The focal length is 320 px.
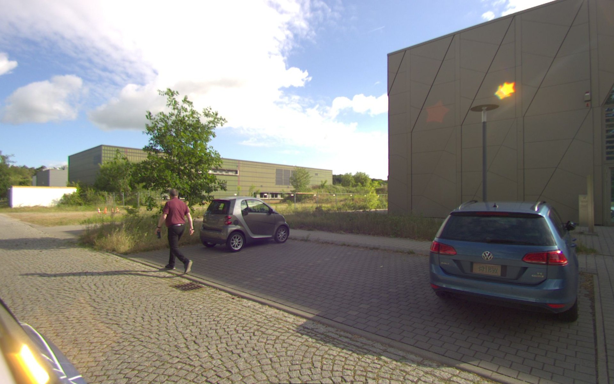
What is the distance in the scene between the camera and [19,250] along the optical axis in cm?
950

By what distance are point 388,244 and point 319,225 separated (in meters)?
4.46

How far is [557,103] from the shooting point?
14291mm

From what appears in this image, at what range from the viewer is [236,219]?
9.21 metres

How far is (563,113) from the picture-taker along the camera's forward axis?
14.2 m

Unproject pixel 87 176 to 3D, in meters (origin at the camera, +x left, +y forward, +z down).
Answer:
(41.36, 61.42, -2.78)

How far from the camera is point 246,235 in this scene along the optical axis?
9402 millimetres

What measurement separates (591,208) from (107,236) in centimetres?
1855

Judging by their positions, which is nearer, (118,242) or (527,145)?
(118,242)

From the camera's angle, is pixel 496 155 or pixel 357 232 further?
pixel 496 155

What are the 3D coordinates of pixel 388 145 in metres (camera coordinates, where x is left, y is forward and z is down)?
(-5.23, 19.47, -2.67)

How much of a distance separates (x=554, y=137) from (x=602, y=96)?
2146 millimetres

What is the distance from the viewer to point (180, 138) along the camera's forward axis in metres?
12.9

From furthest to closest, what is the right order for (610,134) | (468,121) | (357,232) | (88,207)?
1. (88,207)
2. (468,121)
3. (610,134)
4. (357,232)

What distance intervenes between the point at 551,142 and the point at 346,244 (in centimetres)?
1157

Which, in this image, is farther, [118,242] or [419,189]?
[419,189]

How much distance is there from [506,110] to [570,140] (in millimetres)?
2942

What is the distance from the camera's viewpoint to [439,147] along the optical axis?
17.7 metres

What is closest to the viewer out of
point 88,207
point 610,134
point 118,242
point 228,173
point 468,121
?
point 118,242

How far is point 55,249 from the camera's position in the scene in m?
9.90

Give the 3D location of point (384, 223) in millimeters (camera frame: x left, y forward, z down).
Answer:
(-3165, 12232, 1223)

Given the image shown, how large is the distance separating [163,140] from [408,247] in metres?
9.14

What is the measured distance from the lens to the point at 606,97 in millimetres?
13209
